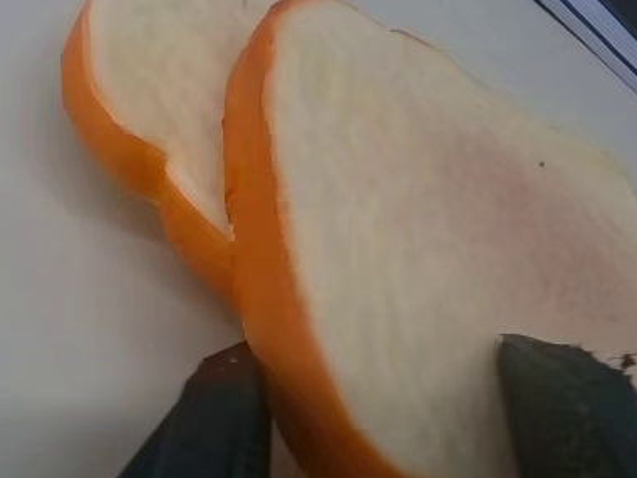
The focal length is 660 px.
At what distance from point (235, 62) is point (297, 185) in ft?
0.116

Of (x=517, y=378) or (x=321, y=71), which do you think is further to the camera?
(x=321, y=71)

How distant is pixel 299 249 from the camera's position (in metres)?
0.095

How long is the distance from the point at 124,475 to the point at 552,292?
93mm

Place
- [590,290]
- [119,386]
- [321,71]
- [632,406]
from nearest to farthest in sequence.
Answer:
[632,406], [119,386], [321,71], [590,290]

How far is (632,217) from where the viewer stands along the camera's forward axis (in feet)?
0.563

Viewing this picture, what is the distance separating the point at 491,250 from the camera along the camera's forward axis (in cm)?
12.9

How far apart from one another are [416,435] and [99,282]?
0.184 feet

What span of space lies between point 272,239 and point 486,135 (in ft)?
0.268

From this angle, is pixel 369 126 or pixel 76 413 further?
pixel 369 126

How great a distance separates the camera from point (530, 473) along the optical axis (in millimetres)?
85

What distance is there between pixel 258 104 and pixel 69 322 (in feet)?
0.147

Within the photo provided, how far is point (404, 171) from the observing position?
123 mm

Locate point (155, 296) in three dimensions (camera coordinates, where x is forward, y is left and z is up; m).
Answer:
(0.110, 0.027, -0.010)

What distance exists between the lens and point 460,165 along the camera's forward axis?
5.48 inches

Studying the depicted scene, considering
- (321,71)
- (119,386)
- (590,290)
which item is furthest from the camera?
(590,290)

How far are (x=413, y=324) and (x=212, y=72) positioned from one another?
5.7cm

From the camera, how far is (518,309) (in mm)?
123

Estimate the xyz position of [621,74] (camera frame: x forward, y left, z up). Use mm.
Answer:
(491, -223, 121)

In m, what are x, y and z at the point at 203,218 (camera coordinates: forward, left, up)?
(0.096, 0.016, 0.003)

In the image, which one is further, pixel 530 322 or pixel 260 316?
pixel 530 322

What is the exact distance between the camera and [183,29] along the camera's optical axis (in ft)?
0.407

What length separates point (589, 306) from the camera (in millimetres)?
139
